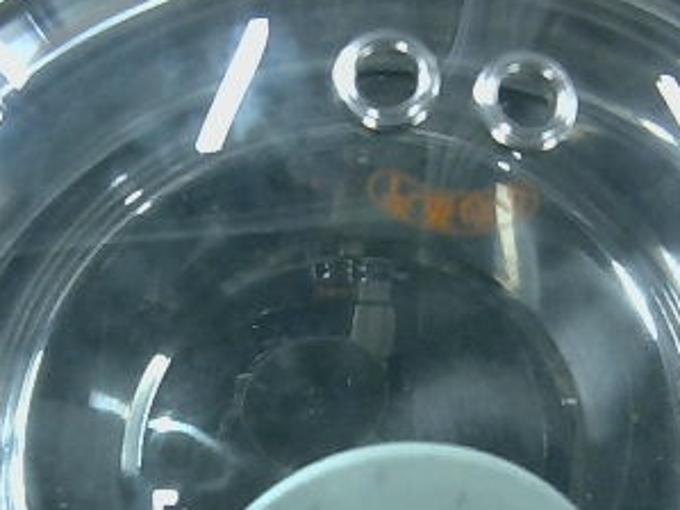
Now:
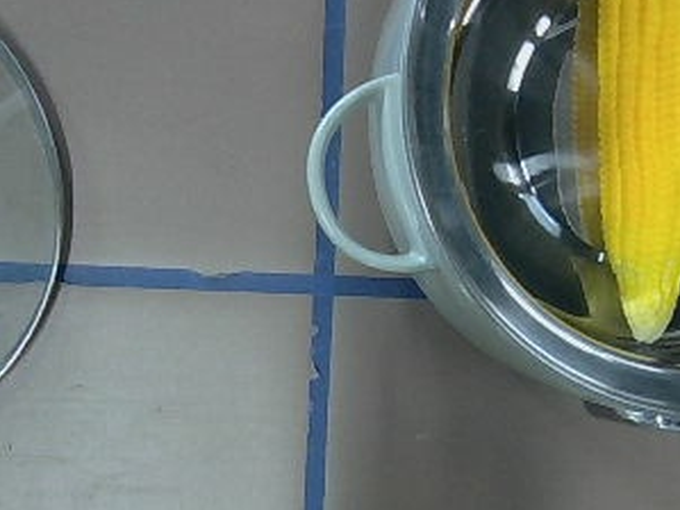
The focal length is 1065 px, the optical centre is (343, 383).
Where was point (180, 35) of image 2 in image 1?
out of view
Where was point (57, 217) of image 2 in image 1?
out of view
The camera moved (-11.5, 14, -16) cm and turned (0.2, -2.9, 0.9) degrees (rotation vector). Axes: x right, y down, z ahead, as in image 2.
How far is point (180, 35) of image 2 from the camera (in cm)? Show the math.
Match in image 1: out of view, so can't triangulate
Depth ~ 49.2 cm
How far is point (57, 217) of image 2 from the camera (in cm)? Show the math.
Match in image 1: out of view, so can't triangulate
Depth ~ 50.0 cm
